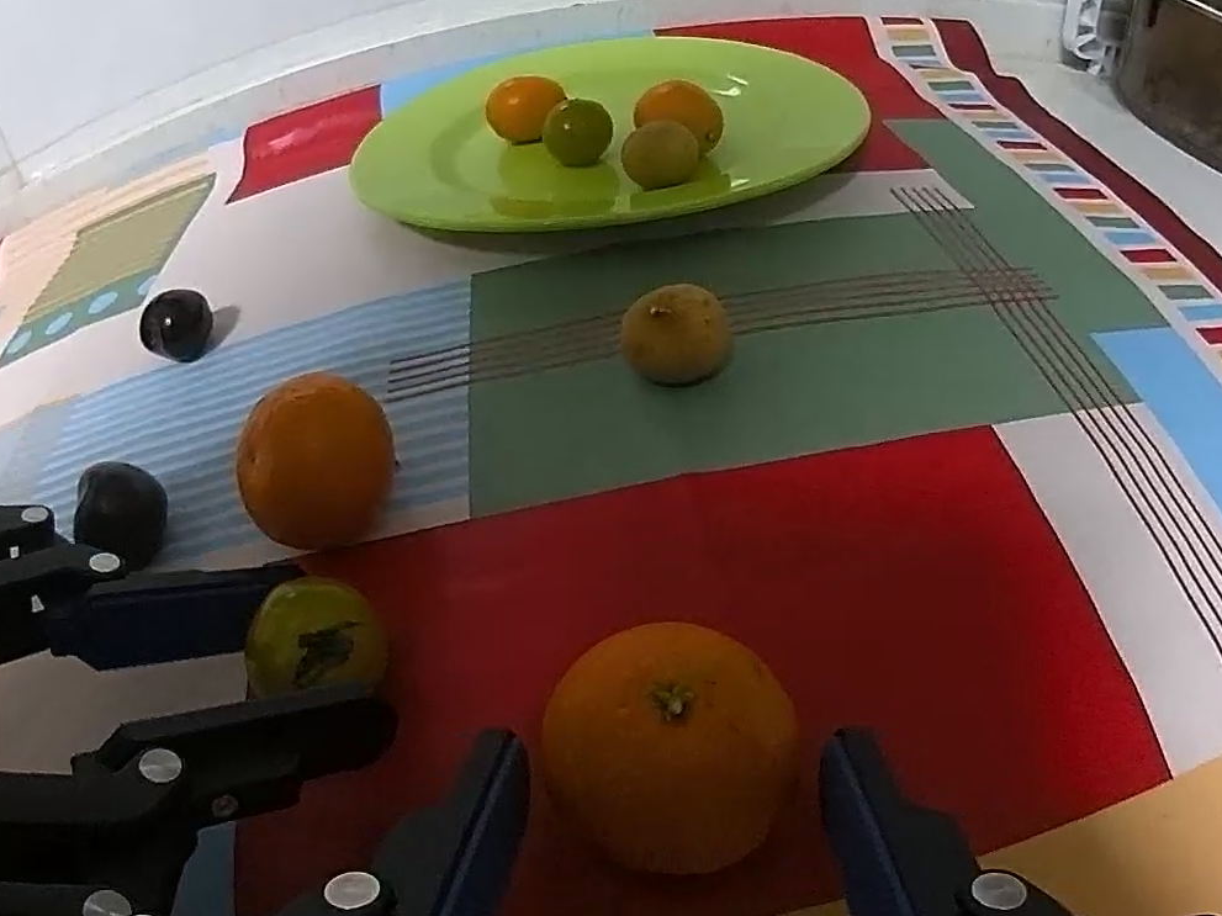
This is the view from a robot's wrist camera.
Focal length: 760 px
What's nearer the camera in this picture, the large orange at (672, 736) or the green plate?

Pretty sure it's the large orange.

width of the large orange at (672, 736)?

Looks like 4.0 cm.

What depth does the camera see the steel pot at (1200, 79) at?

Looks like 27.2 cm.

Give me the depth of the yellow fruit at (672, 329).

Depth: 18.1 cm.

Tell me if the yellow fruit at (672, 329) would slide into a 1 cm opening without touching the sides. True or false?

false

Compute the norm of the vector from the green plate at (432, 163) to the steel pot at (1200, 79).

~38.9 cm

